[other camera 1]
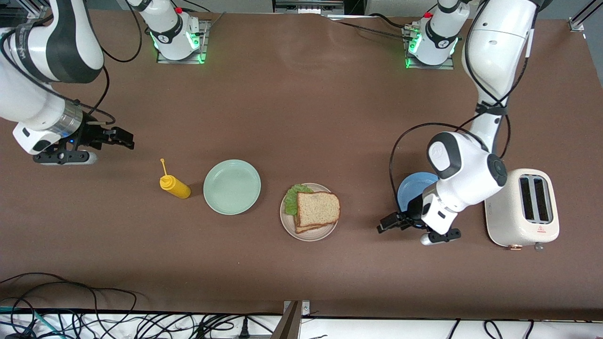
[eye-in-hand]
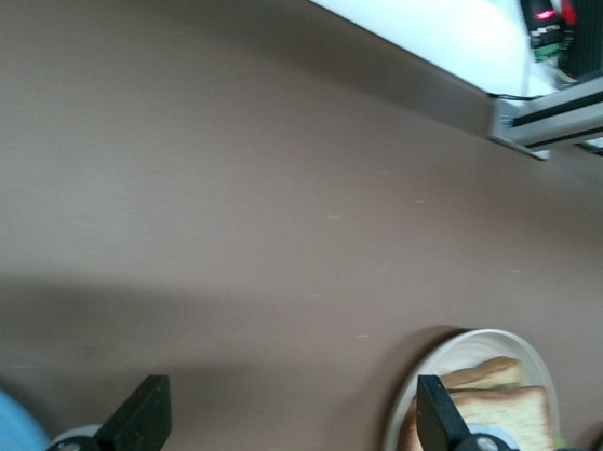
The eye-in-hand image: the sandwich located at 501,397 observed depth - 36.0 cm
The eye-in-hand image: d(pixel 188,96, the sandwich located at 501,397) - 35.6 cm
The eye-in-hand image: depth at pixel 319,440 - 30.9 cm
